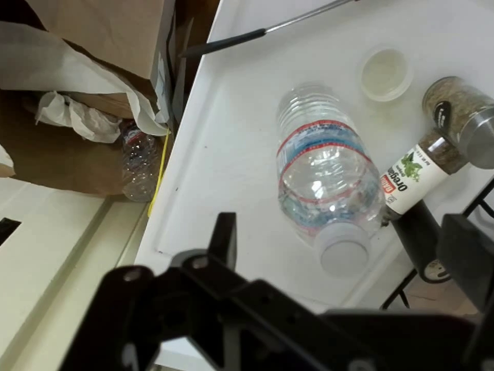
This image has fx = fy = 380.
1. Is the small round lid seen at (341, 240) narrow enough to go between the gripper's fingers at their full opening of 1.2 cm?
No
2. Work out the camera-relative left/right, up/down and forward/back move that takes the small round lid seen at (341, 240) to the spot where the bottle seen at (330, 189) is. [centimetres]
left 0.1, then up 2.4, then forward 2.7
